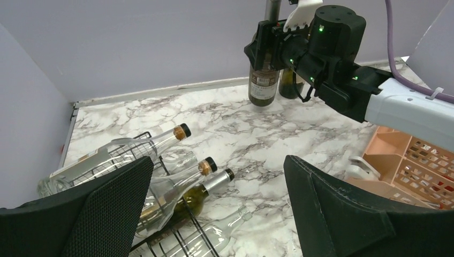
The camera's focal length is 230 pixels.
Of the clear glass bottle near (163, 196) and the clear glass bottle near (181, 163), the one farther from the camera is the clear glass bottle near (181, 163).
